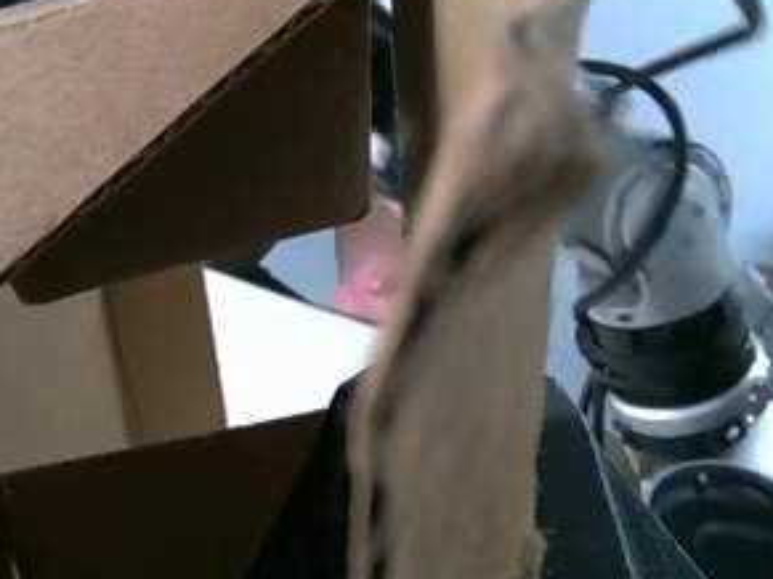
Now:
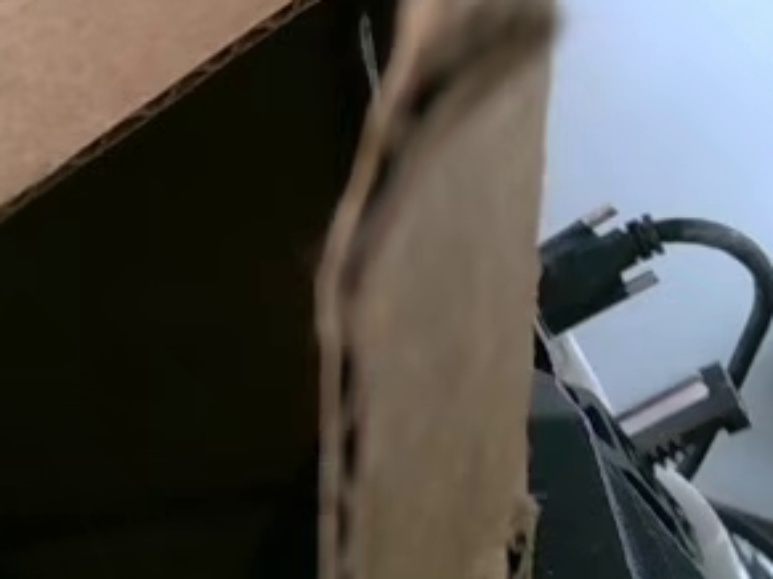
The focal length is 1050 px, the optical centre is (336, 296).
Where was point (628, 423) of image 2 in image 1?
hidden
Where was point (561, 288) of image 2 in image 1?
hidden
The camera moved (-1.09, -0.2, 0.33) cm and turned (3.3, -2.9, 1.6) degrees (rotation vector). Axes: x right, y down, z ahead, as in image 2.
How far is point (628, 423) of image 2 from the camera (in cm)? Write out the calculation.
In image 1: hidden, so can't triangulate
Depth ≈ 22.5 cm
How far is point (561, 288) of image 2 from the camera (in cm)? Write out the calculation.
In image 1: hidden, so can't triangulate
Depth ≈ 23.9 cm
